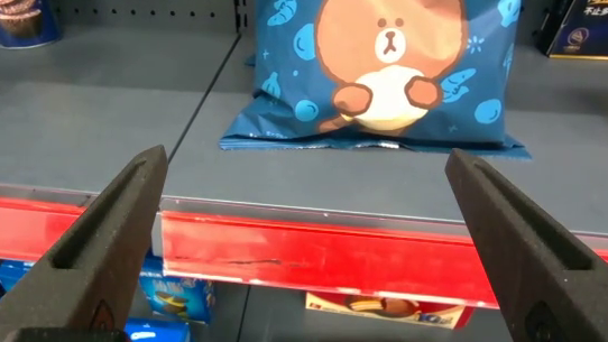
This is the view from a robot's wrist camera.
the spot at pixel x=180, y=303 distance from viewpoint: 53.0 cm.
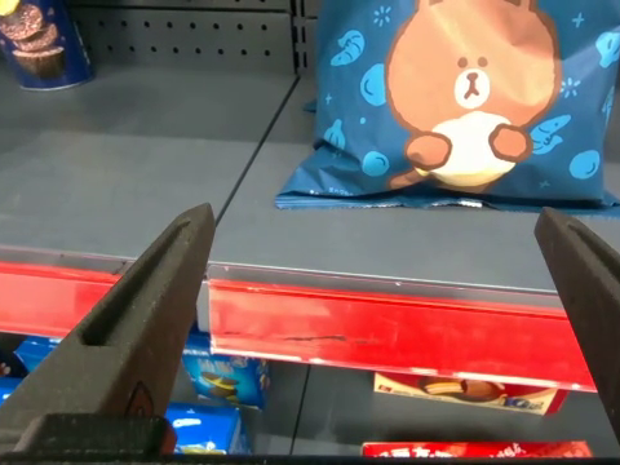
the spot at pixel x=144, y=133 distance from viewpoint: 34.7 cm.
